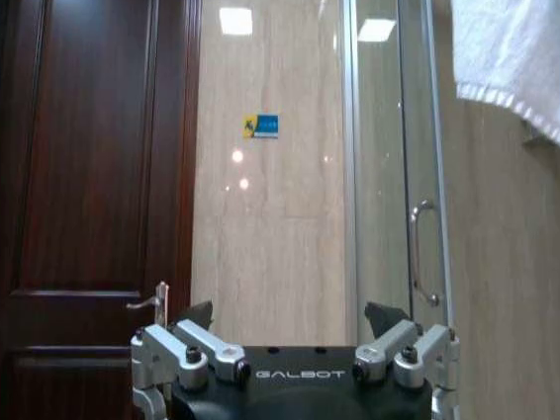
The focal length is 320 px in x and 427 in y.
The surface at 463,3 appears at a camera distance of 496 millimetres.
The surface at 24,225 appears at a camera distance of 1115 millimetres.
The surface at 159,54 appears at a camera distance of 1227 millimetres.
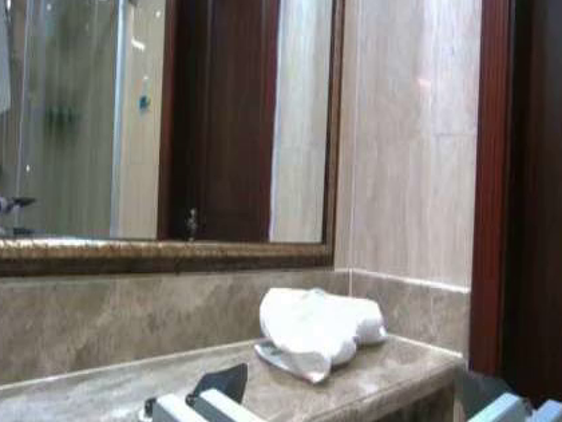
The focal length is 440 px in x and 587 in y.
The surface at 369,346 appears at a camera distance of 1025 millimetres.
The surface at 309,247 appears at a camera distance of 1141 millimetres.
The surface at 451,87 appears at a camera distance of 1082 millimetres.
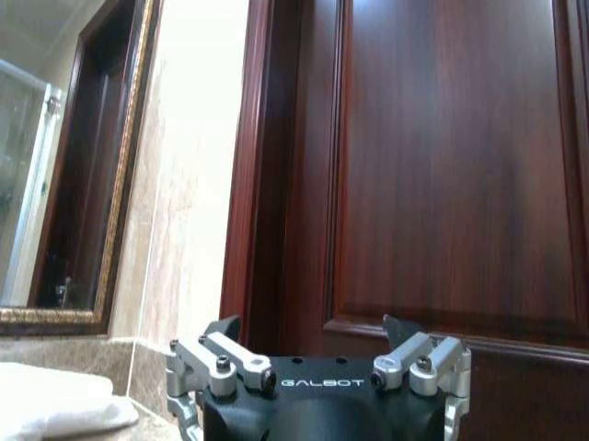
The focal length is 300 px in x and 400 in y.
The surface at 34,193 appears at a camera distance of 1797 millimetres.
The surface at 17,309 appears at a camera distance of 668 millimetres.
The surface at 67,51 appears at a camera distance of 1931 millimetres.
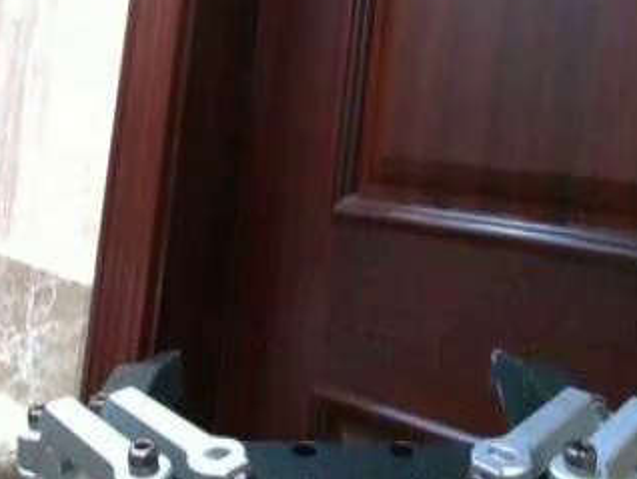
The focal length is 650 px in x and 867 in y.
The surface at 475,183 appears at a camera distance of 563 millimetres.
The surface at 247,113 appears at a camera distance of 695 millimetres.
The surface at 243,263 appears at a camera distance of 690 millimetres.
